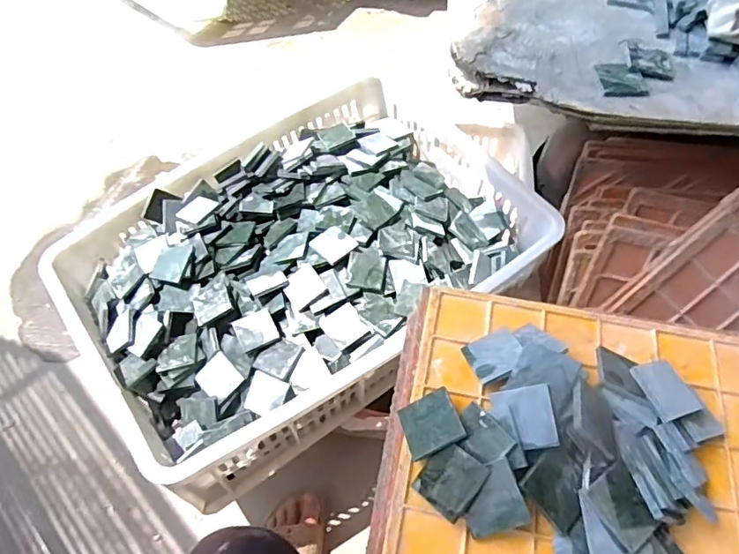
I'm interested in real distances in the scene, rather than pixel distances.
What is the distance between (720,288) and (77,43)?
1.383m

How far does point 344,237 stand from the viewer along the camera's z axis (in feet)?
2.437

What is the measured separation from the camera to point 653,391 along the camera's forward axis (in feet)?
1.446

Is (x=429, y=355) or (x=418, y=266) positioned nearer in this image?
(x=429, y=355)

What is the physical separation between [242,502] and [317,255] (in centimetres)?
39.3

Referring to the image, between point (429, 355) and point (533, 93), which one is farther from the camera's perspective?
point (533, 93)

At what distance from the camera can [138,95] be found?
1233 millimetres

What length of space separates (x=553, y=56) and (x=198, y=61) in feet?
3.102

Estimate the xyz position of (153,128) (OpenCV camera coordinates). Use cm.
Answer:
(-46.6, -32.1, 118.0)

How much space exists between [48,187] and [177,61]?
17.15 inches

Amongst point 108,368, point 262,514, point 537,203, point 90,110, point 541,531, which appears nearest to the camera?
point 541,531

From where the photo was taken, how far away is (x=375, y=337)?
68.4 cm

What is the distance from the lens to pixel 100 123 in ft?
3.887

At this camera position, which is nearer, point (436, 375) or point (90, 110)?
point (436, 375)

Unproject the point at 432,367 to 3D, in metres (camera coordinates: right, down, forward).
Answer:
(0.059, 0.084, 0.509)

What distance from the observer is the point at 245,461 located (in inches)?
25.93

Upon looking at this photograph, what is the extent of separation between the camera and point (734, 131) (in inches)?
22.03

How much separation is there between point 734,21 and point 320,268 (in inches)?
20.89

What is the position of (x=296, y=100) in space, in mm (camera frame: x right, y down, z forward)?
(-163, -396, 1222)

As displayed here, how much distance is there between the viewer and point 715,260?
0.637m

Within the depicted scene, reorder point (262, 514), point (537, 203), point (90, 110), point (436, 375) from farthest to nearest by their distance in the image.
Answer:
point (90, 110), point (262, 514), point (537, 203), point (436, 375)

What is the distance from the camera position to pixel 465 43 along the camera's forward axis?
24.17 inches

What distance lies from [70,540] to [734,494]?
2.598 feet
